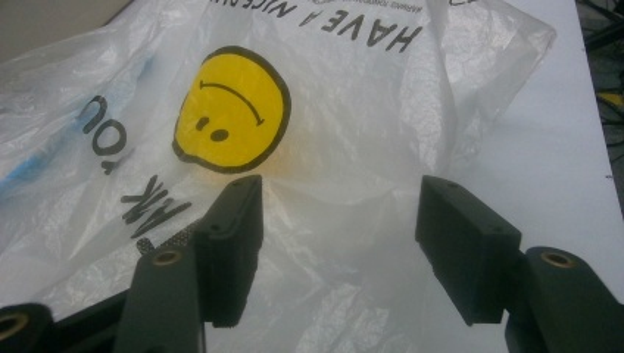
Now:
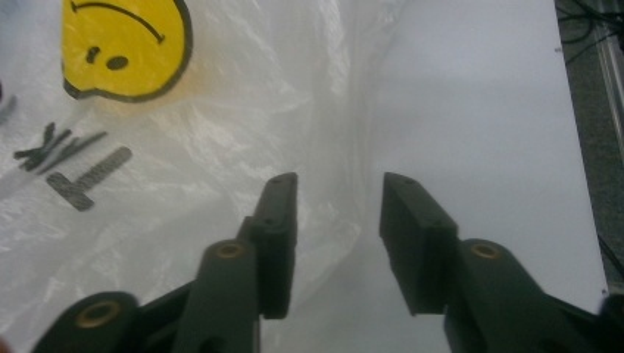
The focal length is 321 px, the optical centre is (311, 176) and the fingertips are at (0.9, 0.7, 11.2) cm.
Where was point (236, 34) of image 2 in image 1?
[325, 131]
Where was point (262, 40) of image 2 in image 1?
[348, 141]
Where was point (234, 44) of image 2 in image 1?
[322, 139]
